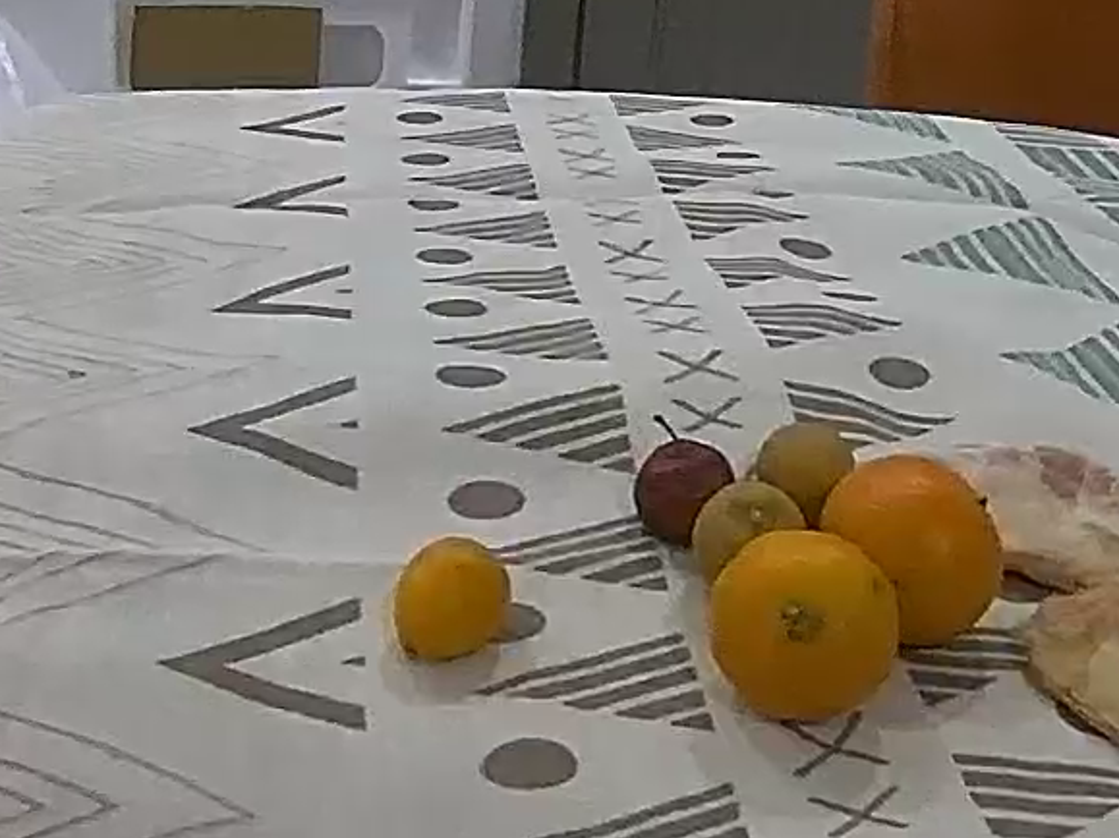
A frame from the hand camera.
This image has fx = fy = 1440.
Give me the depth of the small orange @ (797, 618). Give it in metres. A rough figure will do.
0.29 metres
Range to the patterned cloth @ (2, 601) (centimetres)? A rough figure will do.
30 centimetres
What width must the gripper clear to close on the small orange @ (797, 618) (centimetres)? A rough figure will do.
4 centimetres
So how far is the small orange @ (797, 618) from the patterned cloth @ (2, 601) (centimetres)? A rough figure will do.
18 centimetres
